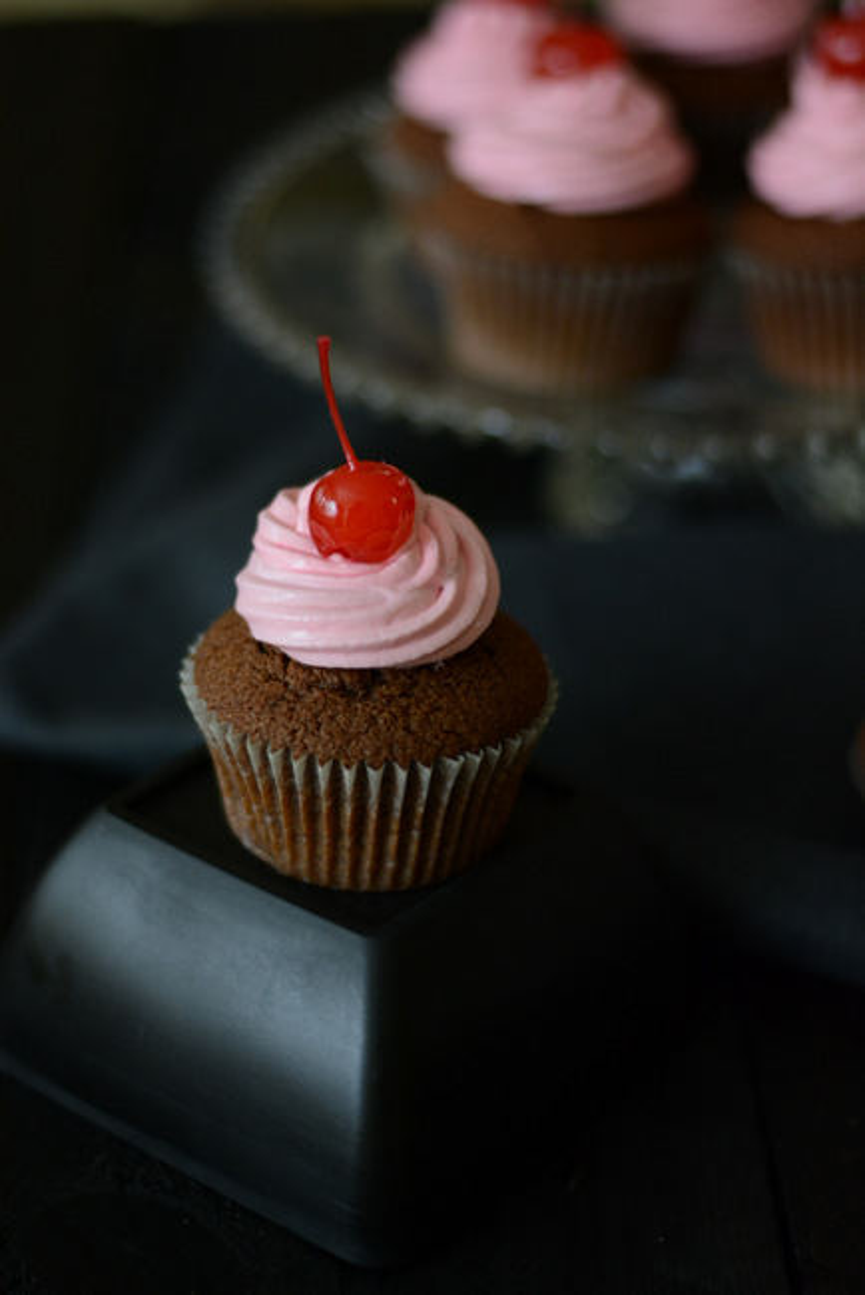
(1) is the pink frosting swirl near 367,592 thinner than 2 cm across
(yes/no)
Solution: No.
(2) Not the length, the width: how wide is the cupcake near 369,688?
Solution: 6.8 cm.
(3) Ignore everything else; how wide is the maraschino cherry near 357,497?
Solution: 1.9 cm.
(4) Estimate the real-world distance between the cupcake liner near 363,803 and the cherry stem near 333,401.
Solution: 7.7 cm.
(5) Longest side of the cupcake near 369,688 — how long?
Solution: 10.1 cm.
